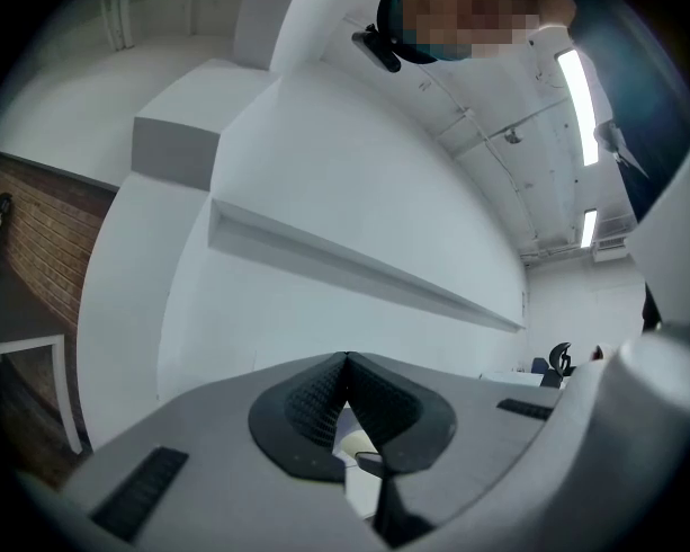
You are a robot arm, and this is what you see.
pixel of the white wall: <324, 166>
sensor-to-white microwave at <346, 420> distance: white microwave not found
